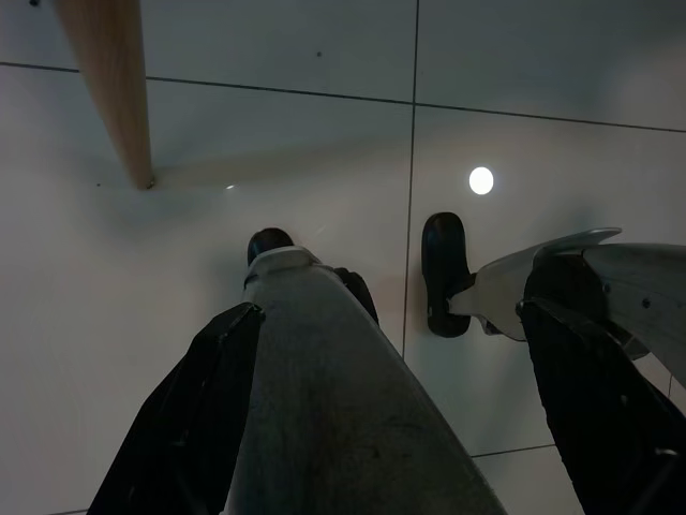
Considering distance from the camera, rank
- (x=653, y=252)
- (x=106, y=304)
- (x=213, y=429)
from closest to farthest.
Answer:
(x=213, y=429) < (x=653, y=252) < (x=106, y=304)

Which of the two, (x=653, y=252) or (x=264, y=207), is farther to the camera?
(x=264, y=207)

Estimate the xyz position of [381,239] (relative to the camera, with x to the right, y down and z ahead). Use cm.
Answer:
(4.9, -2.3, 62.7)

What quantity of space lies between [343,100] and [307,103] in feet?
0.168

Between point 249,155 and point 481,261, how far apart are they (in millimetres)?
376

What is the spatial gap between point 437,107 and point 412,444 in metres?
0.603

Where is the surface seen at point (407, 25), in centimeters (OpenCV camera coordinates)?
(8.7, -32.9, 62.1)

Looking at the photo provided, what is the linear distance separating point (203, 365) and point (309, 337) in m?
0.075

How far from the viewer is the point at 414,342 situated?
653 mm

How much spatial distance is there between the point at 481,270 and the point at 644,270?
0.828 feet

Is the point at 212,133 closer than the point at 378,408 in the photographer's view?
No

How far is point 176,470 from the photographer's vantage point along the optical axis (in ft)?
0.223

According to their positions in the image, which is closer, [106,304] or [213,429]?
[213,429]

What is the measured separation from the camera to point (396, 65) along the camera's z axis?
62.0 cm

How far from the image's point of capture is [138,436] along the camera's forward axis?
7.2 cm

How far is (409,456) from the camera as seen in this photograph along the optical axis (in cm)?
10.6

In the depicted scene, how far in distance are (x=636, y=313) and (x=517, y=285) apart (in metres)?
0.149

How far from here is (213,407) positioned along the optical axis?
0.265ft

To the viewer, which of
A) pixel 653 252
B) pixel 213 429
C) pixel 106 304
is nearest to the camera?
pixel 213 429

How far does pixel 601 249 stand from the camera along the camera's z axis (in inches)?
12.81

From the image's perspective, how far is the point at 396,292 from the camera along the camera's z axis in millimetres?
640

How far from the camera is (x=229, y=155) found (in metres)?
0.561

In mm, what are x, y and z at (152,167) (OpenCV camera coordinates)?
(-239, -109, 536)
